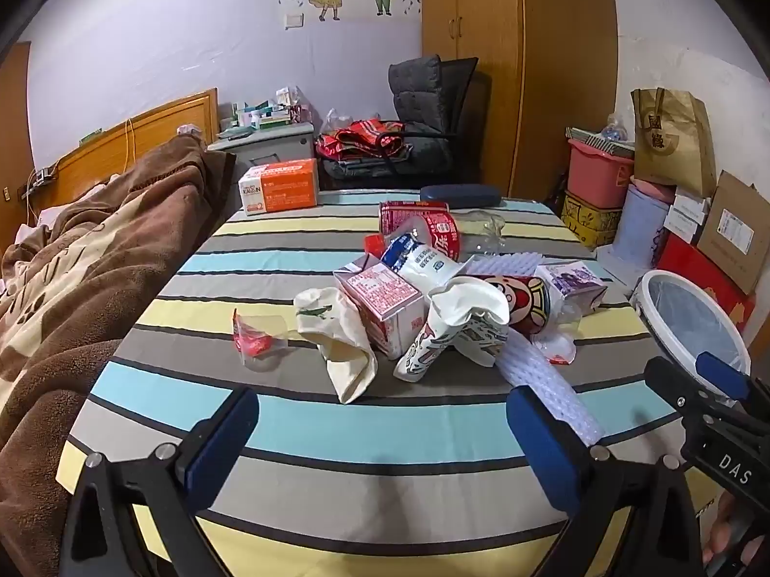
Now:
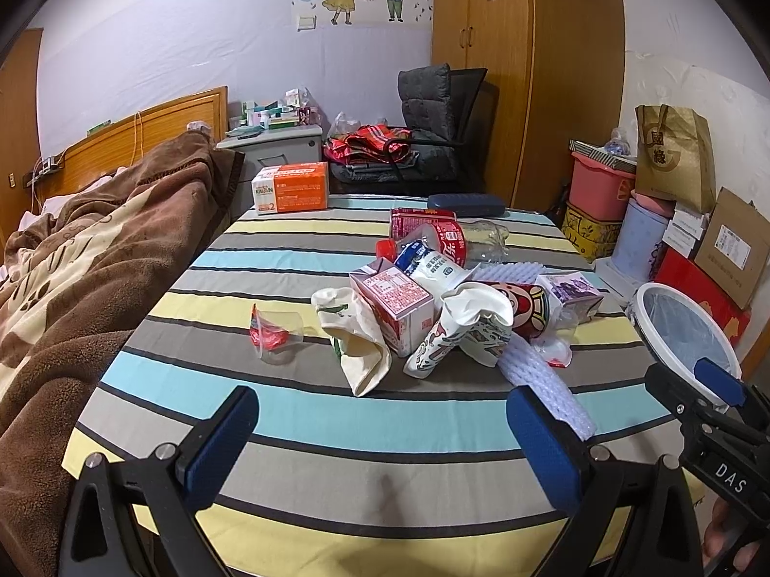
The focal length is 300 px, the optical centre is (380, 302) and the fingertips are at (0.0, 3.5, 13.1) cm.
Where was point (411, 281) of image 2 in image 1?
[399, 278]
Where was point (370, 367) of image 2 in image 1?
[356, 372]
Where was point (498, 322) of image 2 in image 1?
[492, 320]
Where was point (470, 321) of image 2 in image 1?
[460, 320]
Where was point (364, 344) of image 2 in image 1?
[348, 348]
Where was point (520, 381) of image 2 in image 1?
[519, 382]
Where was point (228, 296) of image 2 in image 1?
[214, 300]
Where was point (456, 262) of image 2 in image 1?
[449, 255]
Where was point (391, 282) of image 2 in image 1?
[376, 280]
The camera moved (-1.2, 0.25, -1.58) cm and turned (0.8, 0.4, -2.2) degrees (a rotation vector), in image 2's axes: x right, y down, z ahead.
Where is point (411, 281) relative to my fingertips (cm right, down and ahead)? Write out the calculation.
In image 1: (399, 278)
Lens distortion: too large to triangulate
Depth by eye ≈ 23.4 cm
Right of the camera = (x - centre x) × depth / focal length = (411 - 380) × 23.4 / 300 = 2.4 cm
Down from the camera = (y - centre y) × depth / focal length = (281 - 302) × 23.4 / 300 = -1.6 cm
Offset = (right, down, depth) - fingertips = (2.4, -1.6, 23.4) - (0.0, 3.5, 13.1) = (2.4, -5.1, 10.3) cm
If I closed now, would that point be between the fingertips? no
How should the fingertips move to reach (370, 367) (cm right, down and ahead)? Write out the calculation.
In image 1: (356, 372)
Lens distortion: small
Without the rotation = (356, 372) rotated by (-0.8, -0.4, 2.2) degrees = (351, 375)
Parallax in x = 351 - 370 = -19 px
Pixels from centre = 351 - 380 = -29 px
Depth = (focal length × move right - pixels from centre × move ahead) / parallax = (300 × (-1.2) - (-29) × (-1.58)) / (-19) = (-360 - 45.82) / (-19) = -405.82 / (-19) = 21.4 cm
Right of the camera = (x - centre x) × depth / focal length = (370 - 380) × 21.4 / 300 = -0.7 cm
Down from the camera = (y - centre y) × depth / focal length = (367 - 302) × 21.4 / 300 = 4.6 cm
Offset = (right, down, depth) - fingertips = (-0.7, 4.6, 21.4) - (0.0, 3.5, 13.1) = (-0.7, 1.1, 8.3) cm
If I closed now, would that point be between the fingertips? no
